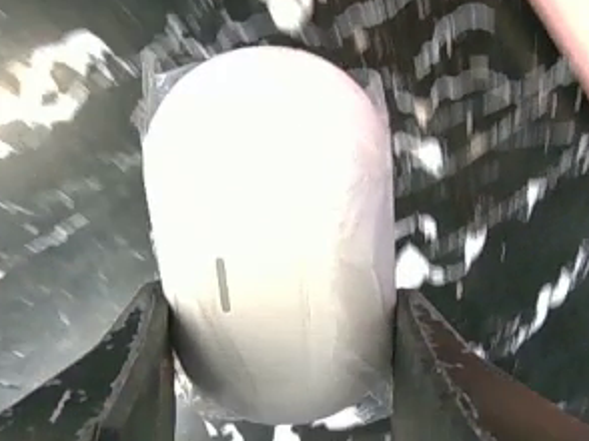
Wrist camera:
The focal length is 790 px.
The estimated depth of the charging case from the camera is 11 centimetres.
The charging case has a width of 4 centimetres.
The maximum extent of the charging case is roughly 6 centimetres.
